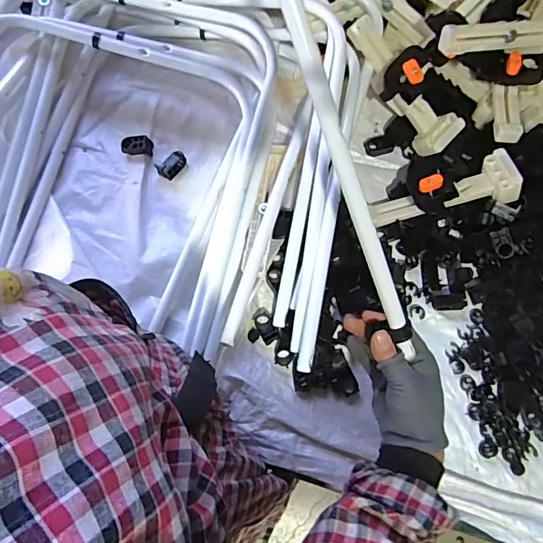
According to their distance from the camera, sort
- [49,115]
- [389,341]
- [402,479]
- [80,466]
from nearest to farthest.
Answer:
[80,466]
[402,479]
[389,341]
[49,115]

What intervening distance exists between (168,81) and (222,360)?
1.433 ft

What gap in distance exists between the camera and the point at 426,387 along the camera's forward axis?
0.433 meters

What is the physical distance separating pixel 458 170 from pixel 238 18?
367mm

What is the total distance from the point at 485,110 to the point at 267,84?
12.13 inches

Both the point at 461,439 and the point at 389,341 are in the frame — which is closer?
the point at 389,341

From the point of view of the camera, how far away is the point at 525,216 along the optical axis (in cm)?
61.5

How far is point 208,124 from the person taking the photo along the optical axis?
0.695m

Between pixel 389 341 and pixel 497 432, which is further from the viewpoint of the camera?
pixel 497 432

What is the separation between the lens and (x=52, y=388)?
198 millimetres

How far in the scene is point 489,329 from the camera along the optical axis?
0.600 metres

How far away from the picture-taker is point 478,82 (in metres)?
0.644

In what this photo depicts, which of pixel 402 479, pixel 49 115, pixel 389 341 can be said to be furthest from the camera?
pixel 49 115

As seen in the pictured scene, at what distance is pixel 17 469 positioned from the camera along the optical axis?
6.34 inches

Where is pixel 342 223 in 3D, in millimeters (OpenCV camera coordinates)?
(94, -64, 611)

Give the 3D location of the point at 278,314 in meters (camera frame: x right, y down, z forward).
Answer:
(0.009, 0.054, 0.578)

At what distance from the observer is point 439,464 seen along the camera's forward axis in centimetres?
42.0

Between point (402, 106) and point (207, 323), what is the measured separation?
0.393 meters

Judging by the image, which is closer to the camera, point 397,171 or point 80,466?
point 80,466

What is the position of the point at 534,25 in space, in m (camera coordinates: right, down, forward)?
(0.337, -0.315, 0.591)

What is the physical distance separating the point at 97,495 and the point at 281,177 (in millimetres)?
483

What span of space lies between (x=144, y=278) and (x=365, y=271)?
0.964 ft

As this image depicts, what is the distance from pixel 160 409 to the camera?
0.333 m
